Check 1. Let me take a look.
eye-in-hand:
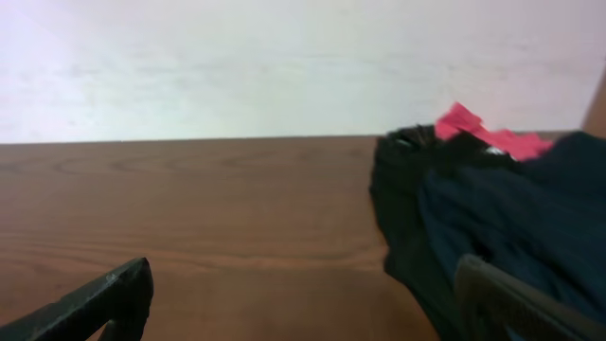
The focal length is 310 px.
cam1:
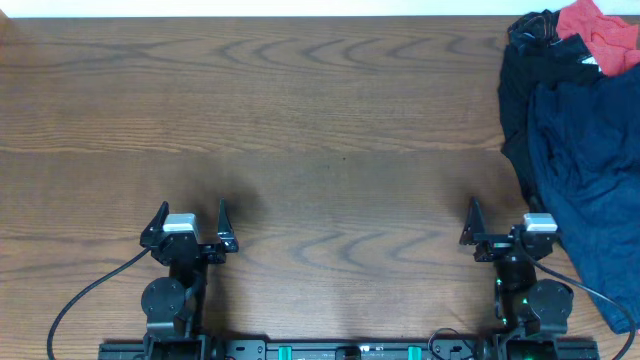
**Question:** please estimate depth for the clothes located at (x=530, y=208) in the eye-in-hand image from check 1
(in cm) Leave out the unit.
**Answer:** 35.0

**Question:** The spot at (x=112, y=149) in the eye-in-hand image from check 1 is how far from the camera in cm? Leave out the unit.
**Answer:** 59.6

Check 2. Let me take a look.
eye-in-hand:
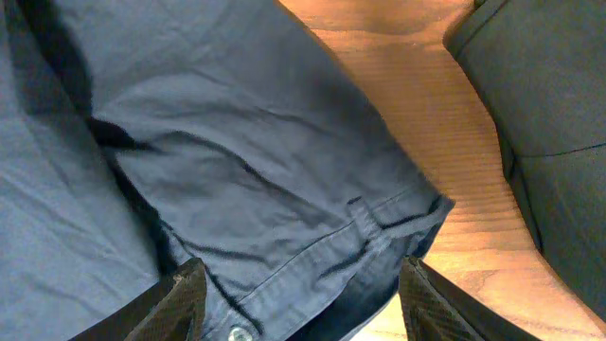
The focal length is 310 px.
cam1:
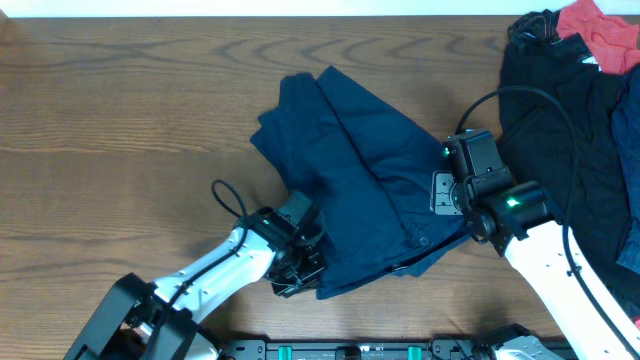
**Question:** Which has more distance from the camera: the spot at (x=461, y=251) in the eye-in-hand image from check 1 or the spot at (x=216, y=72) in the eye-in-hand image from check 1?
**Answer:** spot at (x=216, y=72) in the eye-in-hand image from check 1

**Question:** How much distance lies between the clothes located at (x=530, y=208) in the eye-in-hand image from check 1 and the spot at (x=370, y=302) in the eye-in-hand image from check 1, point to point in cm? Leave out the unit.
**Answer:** 22.4

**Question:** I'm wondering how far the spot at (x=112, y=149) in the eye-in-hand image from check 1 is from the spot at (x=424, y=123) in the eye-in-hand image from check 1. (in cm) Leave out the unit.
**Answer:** 61.6

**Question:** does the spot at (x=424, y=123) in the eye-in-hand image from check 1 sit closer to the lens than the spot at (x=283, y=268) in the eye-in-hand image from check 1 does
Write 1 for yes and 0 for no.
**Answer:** 0

